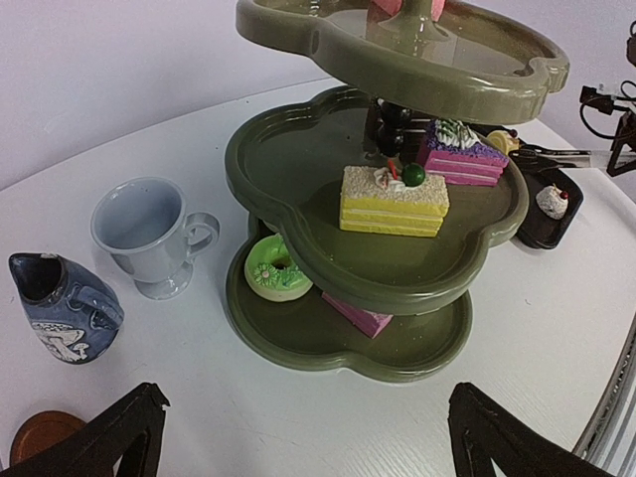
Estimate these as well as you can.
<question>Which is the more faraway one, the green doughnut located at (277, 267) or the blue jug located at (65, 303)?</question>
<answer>The green doughnut lies farther out.</answer>
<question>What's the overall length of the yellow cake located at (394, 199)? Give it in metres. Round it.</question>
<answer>I'd say 0.07 metres.</answer>
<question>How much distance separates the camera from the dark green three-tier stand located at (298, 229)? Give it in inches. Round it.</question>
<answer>It's about 8 inches away.</answer>
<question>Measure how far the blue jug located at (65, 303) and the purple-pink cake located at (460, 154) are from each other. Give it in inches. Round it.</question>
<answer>roughly 13 inches</answer>
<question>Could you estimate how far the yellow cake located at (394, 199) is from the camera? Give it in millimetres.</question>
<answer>About 192 millimetres.</answer>
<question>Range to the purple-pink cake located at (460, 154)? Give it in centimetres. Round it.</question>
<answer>Around 23 centimetres.</answer>
